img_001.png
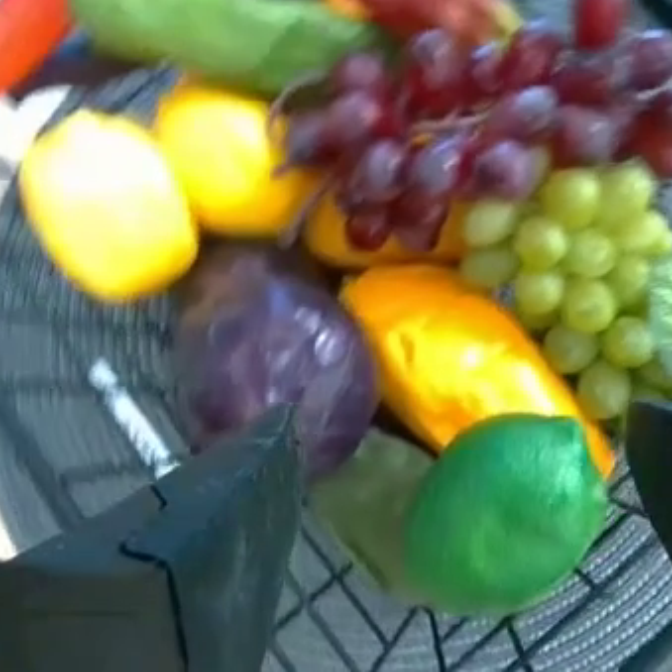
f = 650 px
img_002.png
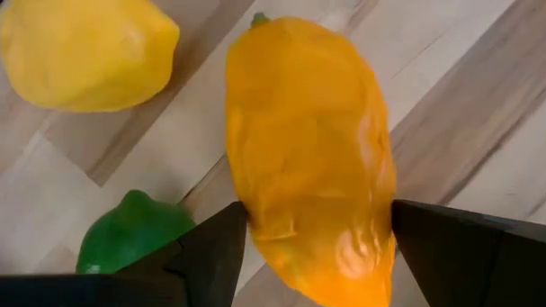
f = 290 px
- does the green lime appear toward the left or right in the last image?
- left
